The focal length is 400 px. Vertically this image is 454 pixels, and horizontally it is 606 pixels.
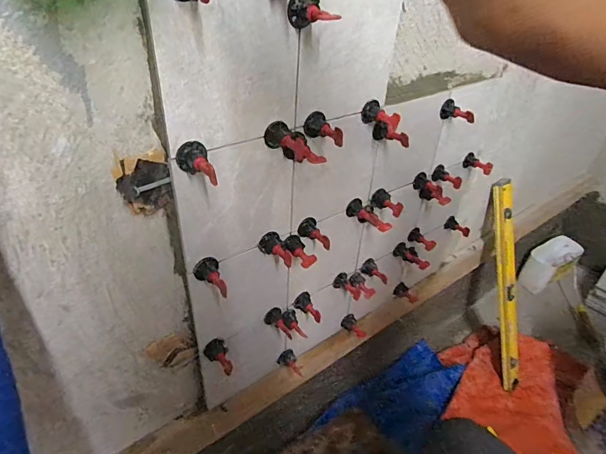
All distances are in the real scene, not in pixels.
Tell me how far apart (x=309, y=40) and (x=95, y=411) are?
525 mm

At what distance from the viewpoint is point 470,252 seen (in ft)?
3.503

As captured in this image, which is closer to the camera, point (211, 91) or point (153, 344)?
point (211, 91)

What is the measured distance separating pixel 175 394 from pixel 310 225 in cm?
32.7

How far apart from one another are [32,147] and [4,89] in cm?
4.8

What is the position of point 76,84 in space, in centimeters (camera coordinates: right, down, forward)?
(-18.3, -11.6, 32.8)

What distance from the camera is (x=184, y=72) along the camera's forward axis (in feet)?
1.165

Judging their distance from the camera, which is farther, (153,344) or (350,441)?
(350,441)

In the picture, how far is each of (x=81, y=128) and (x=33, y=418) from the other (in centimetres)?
34.5

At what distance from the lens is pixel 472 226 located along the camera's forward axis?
1.012 metres

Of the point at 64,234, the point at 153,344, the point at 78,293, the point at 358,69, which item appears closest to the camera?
the point at 64,234

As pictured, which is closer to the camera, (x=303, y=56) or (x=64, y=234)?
(x=64, y=234)

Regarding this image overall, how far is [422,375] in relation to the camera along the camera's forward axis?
112.5 cm

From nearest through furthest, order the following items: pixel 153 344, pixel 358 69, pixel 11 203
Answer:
pixel 11 203 < pixel 358 69 < pixel 153 344

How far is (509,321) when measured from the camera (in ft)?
3.580

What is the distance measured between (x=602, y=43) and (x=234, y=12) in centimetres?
30.8

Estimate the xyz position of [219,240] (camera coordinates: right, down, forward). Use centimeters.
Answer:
(-9.9, 1.6, 48.1)

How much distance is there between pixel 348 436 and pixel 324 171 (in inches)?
29.08

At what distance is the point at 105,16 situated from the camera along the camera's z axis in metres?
0.317

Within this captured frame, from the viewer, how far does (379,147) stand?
58.2 cm

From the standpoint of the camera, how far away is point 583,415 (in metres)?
1.062

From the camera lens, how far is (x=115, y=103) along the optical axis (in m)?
0.354

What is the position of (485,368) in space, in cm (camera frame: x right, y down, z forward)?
(54.1, 42.0, 118.5)
